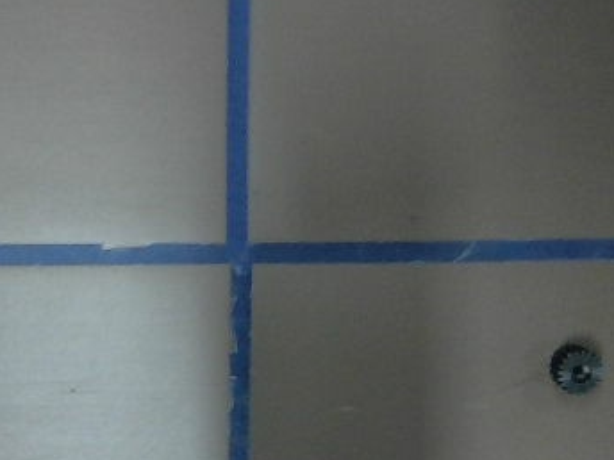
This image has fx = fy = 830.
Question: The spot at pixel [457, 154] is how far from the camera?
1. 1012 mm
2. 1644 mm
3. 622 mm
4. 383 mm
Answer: 4

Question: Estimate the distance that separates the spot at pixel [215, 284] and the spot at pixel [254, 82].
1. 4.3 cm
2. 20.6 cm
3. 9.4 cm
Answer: 3

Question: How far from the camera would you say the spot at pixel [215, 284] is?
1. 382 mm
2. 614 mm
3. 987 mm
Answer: 1

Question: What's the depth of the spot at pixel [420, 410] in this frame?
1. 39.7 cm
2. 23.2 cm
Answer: 1

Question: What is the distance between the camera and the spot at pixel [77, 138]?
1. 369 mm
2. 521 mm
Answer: 1

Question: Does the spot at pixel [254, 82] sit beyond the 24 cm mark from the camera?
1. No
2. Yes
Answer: 2

